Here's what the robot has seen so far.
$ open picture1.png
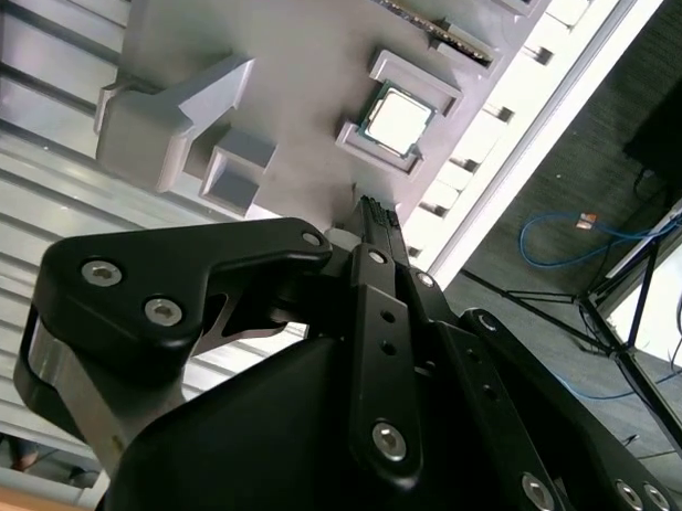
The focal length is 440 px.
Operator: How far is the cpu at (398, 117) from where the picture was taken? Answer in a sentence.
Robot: Its depth is about 27.2 centimeters.
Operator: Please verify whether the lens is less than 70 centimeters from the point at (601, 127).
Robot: no
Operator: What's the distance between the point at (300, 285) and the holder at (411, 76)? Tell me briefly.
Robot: Roughly 19.4 centimeters in a straight line.
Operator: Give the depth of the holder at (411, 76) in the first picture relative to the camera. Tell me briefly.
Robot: Roughly 26.3 centimeters from the viewpoint.
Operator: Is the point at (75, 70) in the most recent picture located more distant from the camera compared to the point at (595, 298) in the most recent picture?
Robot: no
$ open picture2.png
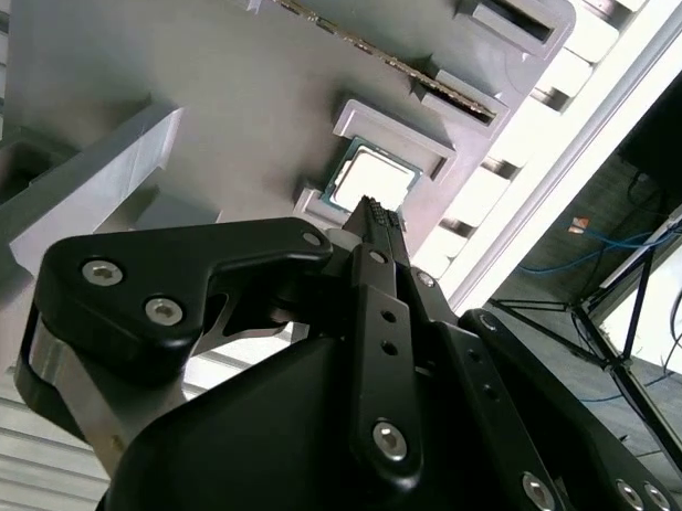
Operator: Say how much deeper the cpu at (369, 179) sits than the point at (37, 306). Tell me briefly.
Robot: 13.3 centimeters.
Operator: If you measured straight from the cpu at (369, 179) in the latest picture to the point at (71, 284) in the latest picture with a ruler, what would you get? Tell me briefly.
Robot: roughly 15.6 centimeters
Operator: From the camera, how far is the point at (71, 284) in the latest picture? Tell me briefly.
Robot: 7.1 centimeters, roughly.
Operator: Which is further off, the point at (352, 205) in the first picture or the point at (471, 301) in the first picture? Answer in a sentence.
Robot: I'd go with the point at (471, 301) in the first picture.
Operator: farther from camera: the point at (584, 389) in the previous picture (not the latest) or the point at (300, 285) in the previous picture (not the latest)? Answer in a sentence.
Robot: The point at (584, 389) in the previous picture (not the latest) is farther.
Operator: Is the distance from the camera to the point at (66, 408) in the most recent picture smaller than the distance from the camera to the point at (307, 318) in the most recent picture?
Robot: yes
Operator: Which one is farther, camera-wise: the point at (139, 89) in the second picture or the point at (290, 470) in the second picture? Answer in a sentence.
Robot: It would be the point at (139, 89) in the second picture.
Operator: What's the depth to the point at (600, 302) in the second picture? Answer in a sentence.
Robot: It's roughly 126.0 centimeters from the lens.
